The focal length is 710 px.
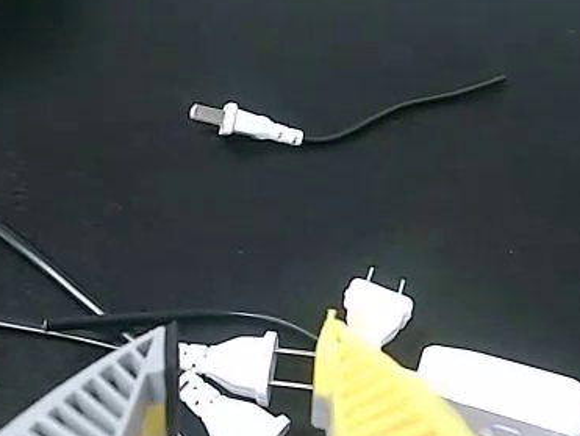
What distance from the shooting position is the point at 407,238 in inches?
12.22

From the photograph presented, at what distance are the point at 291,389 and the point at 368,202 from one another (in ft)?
0.34

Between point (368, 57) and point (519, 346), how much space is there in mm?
183

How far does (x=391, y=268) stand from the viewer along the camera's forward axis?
29.8cm

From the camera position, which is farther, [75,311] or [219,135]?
[219,135]

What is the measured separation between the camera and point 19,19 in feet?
1.23

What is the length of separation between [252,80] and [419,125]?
0.09 metres

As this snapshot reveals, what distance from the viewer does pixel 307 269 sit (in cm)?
29.0

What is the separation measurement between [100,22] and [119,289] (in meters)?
0.18

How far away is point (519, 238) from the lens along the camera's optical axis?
32.1 cm

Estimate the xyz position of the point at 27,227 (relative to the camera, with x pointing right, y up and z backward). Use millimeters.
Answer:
(-107, -4, -281)

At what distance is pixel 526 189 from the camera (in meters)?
0.34

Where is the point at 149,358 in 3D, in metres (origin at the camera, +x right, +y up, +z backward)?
(-0.023, -0.023, -0.117)

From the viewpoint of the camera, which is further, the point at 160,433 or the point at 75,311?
the point at 75,311

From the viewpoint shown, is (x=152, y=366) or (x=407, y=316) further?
(x=407, y=316)

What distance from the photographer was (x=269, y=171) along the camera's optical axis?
1.064 feet

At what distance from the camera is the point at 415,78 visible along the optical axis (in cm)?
38.9

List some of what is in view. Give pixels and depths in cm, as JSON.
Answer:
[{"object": "white outlet socket block", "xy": [502, 408], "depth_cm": 22.7}]
